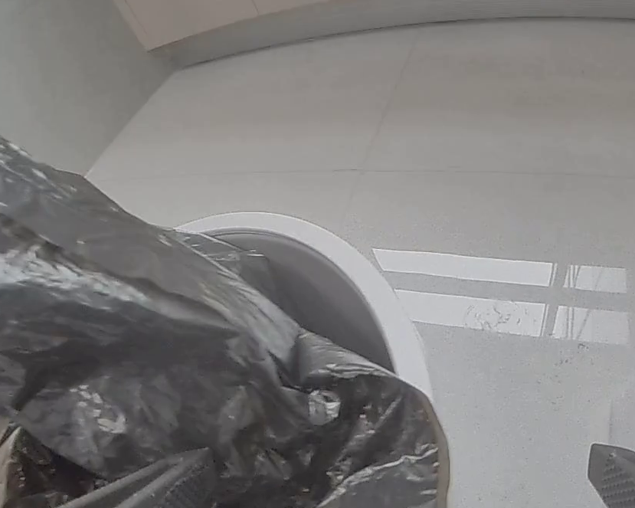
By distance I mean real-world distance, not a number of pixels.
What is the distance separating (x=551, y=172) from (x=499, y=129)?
4.45 inches

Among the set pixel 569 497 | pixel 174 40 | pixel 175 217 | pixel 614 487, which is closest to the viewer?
pixel 614 487

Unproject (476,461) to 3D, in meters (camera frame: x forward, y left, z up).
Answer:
(0.306, -0.134, -0.185)

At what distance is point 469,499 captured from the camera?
0.289 metres

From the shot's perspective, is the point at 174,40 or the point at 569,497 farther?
the point at 174,40

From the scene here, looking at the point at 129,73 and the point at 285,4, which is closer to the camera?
the point at 285,4

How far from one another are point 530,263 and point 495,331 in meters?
0.088

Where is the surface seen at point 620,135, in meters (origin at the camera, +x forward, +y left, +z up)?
(0.425, -0.402, 0.165)

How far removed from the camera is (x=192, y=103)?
3.096 feet

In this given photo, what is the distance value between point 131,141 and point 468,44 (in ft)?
2.675

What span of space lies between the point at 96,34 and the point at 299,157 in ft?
2.406

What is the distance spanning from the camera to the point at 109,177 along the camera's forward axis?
0.892 meters

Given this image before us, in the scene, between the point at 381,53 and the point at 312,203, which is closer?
the point at 312,203

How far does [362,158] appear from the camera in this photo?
0.584 meters

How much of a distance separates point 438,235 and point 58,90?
37.32 inches

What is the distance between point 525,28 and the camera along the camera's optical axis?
0.640m

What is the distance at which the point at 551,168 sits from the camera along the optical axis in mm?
442

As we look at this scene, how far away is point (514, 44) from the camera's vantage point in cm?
62.3

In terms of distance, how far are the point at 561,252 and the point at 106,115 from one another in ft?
3.546

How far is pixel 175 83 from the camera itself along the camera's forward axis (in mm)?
1085

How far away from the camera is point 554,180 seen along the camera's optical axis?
1.412 feet

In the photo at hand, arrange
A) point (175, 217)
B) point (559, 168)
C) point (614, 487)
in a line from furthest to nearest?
point (175, 217)
point (559, 168)
point (614, 487)

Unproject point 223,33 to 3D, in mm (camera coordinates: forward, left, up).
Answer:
(967, 262, 570)
